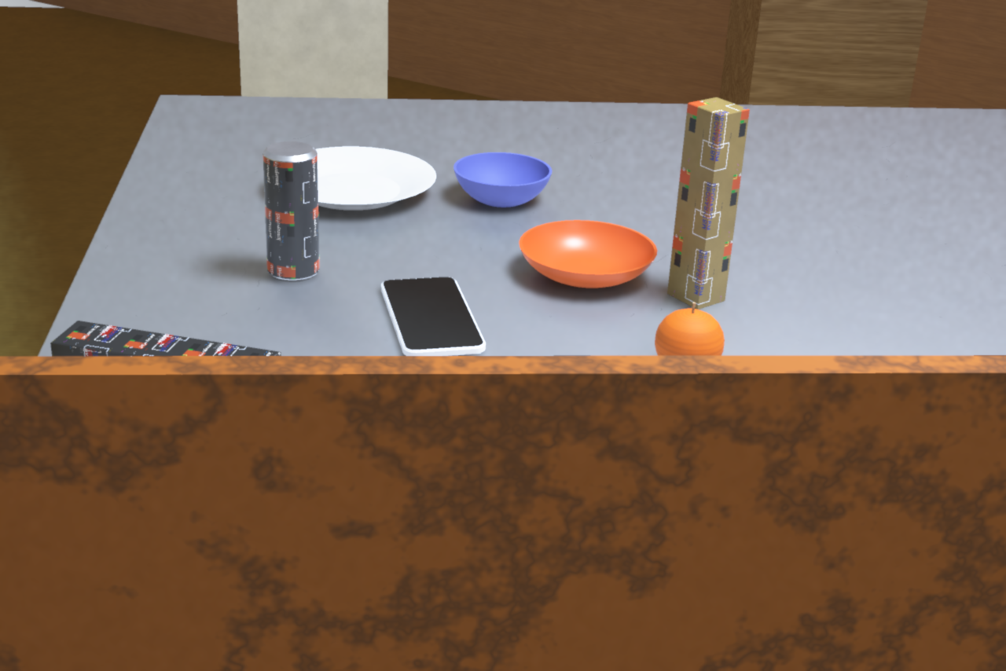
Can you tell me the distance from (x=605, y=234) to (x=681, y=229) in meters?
0.137

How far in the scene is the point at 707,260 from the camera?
134.3 centimetres

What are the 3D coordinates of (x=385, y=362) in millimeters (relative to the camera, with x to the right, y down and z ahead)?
(-61, 14, 706)

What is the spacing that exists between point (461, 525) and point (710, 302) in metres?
0.686

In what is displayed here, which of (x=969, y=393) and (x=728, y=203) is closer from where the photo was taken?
(x=969, y=393)

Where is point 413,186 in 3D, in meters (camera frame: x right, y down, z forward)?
(-0.106, -0.176, 1.611)

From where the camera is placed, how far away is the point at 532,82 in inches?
179.43

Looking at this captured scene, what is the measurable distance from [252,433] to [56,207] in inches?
122.60

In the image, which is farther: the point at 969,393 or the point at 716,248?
the point at 716,248

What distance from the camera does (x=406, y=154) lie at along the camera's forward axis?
1675mm

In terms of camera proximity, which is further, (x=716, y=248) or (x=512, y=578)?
(x=716, y=248)

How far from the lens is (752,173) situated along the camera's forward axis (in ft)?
5.696

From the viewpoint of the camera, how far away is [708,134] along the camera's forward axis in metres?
1.291

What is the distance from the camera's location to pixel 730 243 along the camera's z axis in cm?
135.4

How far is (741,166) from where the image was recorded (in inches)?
51.91

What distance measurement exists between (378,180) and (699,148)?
47.7 centimetres

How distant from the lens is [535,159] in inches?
64.24
